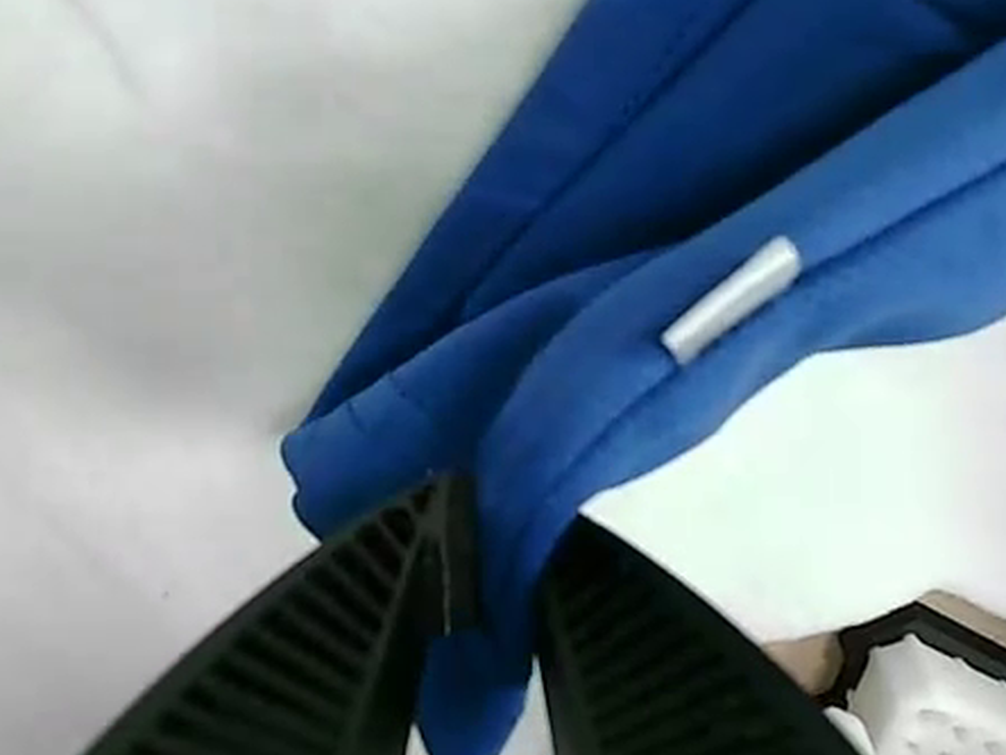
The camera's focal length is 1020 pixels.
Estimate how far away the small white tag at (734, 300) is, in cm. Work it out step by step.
Actual size ≈ 1.9 cm
Endpoints: (671, 355), (796, 248)
Size in pixels = √((796 − 671)² + (355 − 248)²) = 165 px
Depth = focal length × actual size / size in pixels = 1020 × 1.9 / 165 = 11.7 cm
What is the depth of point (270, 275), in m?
0.160
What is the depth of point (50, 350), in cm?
16.4
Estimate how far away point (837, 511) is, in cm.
19.9
